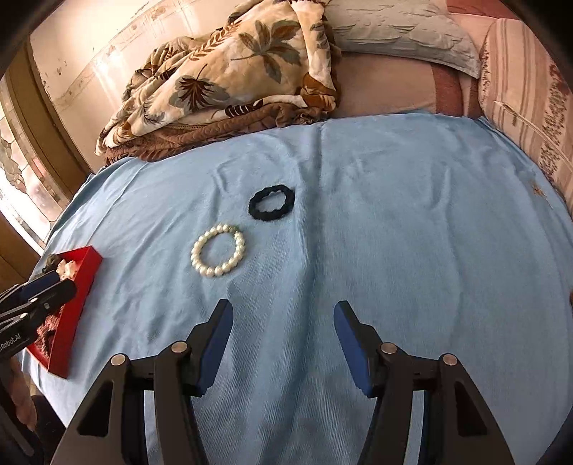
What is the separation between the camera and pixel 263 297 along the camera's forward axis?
7.54 inches

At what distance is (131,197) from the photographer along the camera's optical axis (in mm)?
405

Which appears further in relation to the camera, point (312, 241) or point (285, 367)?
point (312, 241)

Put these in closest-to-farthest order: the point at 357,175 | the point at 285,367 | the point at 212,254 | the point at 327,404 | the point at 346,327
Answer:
1. the point at 346,327
2. the point at 327,404
3. the point at 285,367
4. the point at 212,254
5. the point at 357,175

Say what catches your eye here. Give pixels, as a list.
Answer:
- window (22, 186)
- red tray (77, 311)
- black hair tie (271, 203)
- white pearl bracelet (218, 255)

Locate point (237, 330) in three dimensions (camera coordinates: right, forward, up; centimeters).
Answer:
(-3.9, 17.7, -7.2)

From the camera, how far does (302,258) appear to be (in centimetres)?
20.5

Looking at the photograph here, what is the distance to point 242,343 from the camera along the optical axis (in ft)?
0.552

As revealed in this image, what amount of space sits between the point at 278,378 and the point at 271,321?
4.9 centimetres

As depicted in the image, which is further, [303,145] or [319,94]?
[319,94]

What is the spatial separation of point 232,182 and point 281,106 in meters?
0.229

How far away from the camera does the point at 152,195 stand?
373 mm

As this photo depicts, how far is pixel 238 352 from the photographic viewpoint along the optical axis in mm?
163

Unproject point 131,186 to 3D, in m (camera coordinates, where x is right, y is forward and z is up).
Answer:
(-0.381, 0.443, 0.152)

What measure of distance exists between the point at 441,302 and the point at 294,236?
15.6cm

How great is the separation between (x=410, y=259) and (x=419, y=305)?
0.150ft

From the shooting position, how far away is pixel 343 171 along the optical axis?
275 mm

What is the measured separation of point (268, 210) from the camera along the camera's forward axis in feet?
0.860
